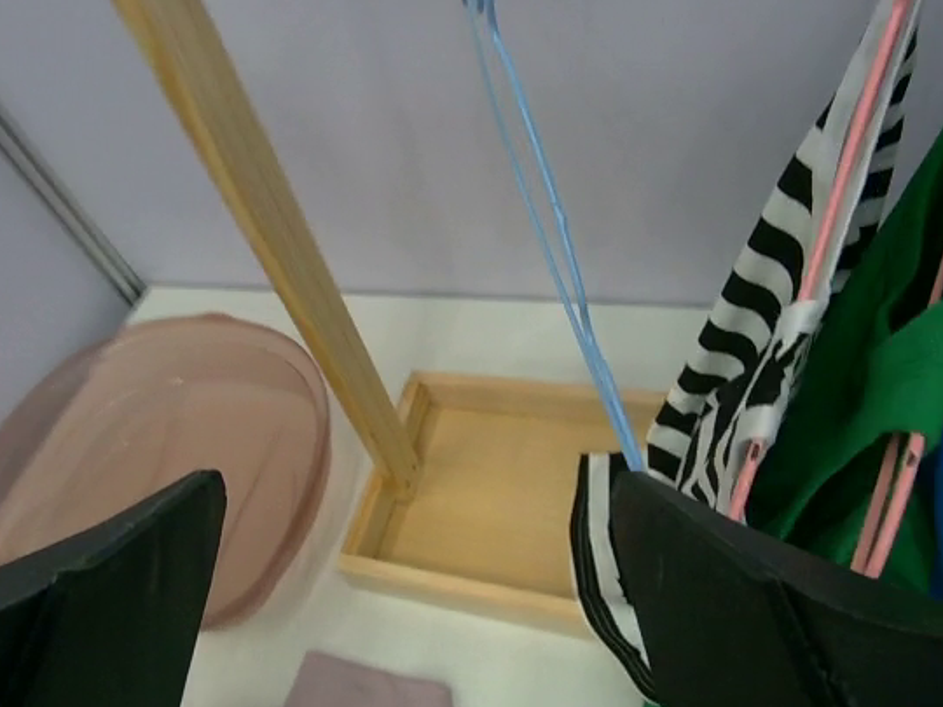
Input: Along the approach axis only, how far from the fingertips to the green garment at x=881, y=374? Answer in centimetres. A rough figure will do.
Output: 9 cm
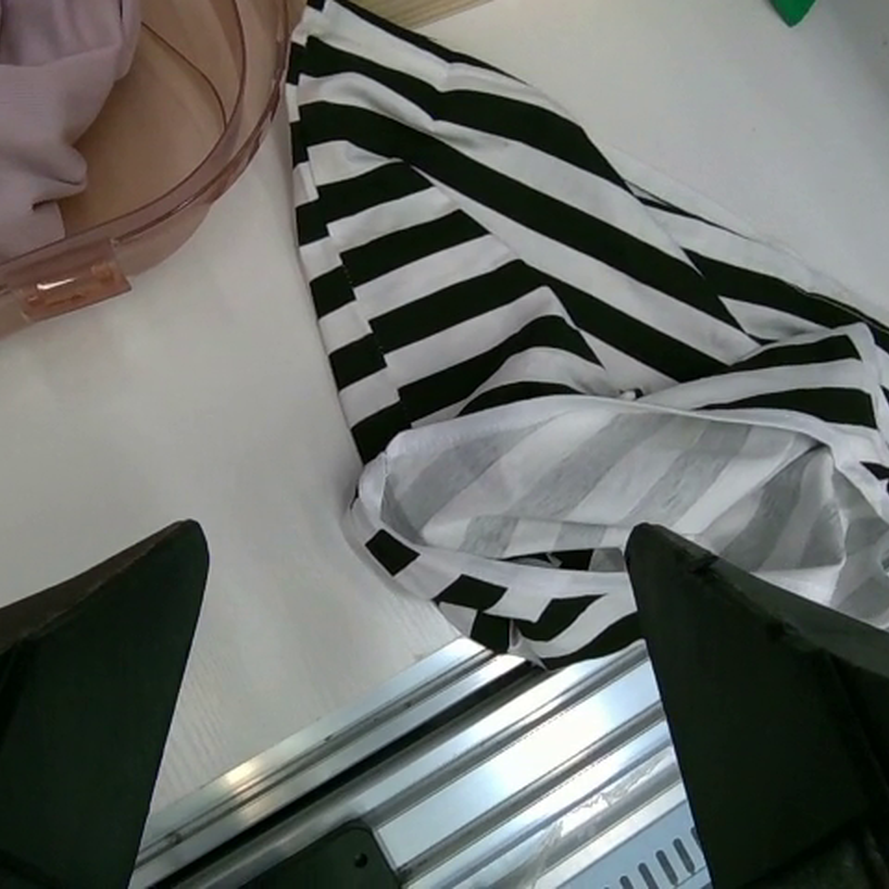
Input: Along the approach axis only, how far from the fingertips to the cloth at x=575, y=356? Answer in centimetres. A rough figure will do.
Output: 19 cm
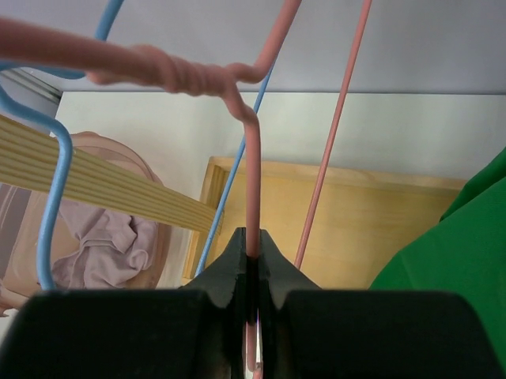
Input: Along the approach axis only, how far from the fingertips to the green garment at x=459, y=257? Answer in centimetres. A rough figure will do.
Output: 4 cm
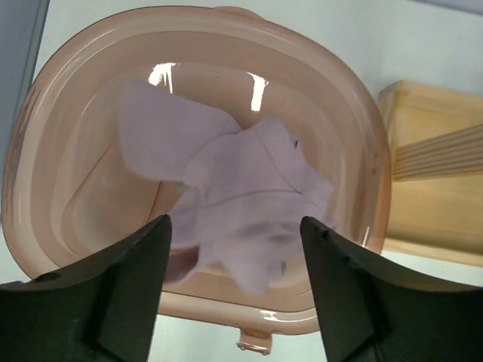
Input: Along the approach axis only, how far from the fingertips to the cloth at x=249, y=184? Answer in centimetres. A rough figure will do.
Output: 21 cm
